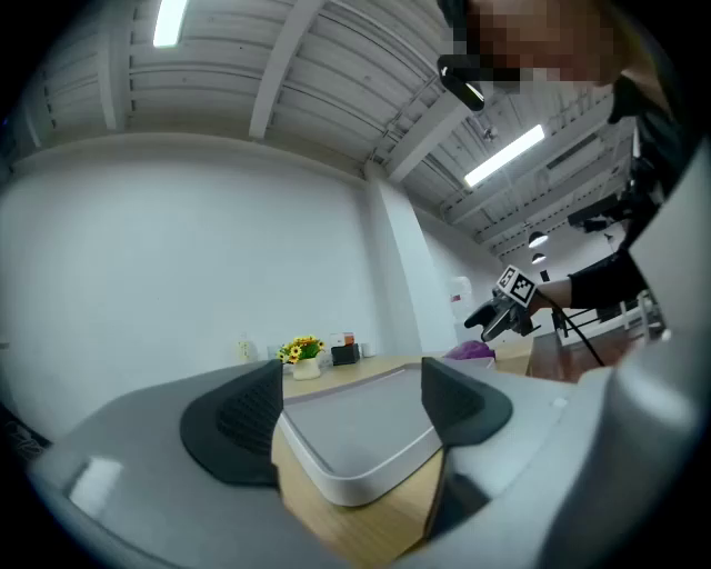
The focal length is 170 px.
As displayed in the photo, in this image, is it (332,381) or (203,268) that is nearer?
(332,381)

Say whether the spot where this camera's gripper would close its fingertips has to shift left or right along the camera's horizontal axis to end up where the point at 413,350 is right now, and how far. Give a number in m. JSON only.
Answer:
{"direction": "right", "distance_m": 0.451}

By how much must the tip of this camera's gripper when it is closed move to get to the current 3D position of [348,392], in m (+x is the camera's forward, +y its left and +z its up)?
(0.227, 0.023, -0.198)

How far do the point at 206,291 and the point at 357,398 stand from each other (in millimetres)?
979

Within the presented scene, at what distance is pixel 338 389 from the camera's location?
1.121ft

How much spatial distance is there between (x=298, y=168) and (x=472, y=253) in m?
3.983

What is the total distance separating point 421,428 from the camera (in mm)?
157

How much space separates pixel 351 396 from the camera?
31.6 cm

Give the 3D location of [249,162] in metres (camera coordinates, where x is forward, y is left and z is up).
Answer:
(1.160, 0.940, 1.059)

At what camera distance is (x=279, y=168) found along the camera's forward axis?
1.324 meters

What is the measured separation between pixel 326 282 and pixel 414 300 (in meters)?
0.716

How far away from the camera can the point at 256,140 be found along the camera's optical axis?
1161 millimetres

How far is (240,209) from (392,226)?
1.290m

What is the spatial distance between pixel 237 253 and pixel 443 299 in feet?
5.785

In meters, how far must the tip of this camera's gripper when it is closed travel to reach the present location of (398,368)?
0.419

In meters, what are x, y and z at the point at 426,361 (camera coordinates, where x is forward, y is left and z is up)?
(0.081, -0.038, -0.043)

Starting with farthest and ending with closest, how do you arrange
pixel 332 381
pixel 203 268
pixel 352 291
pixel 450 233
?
pixel 450 233
pixel 352 291
pixel 203 268
pixel 332 381

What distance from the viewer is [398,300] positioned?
55.05 inches

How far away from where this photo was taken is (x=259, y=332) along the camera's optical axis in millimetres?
859

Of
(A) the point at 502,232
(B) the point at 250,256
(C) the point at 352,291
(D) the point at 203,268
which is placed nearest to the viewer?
(D) the point at 203,268

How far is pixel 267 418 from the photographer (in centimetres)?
6.1

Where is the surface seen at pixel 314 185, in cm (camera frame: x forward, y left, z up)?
(149.6, 39.6, 95.2)

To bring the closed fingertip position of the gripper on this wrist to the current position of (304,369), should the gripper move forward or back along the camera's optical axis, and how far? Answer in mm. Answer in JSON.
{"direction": "forward", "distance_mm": 469}

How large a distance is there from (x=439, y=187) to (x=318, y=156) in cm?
219.9

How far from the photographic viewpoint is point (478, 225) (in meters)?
3.720

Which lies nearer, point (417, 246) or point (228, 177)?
point (228, 177)
